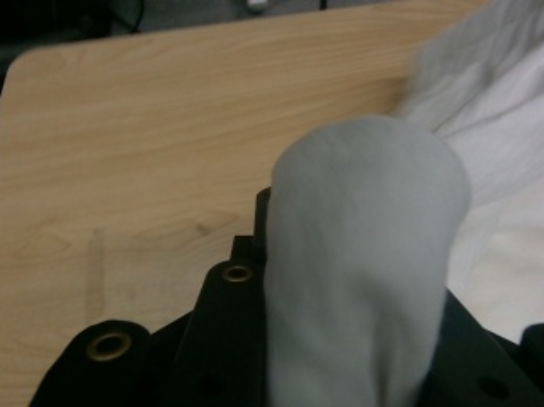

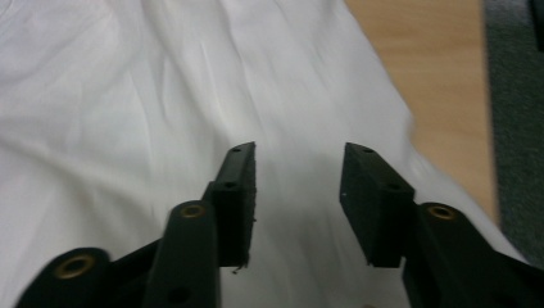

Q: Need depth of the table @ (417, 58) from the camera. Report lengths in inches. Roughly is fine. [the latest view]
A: I'd say 7 in.
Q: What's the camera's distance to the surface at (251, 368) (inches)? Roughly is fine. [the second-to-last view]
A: I'd say 2 in.
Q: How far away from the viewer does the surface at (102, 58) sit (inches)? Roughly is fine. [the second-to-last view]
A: I'd say 12 in.
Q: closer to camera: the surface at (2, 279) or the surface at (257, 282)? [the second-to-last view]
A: The surface at (257, 282) is nearer the lens.
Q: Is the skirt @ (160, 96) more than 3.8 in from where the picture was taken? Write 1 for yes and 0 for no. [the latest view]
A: 1
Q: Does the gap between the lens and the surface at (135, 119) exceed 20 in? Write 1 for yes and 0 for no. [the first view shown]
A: 0
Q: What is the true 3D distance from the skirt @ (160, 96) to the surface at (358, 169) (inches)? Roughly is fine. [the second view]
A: 6 in
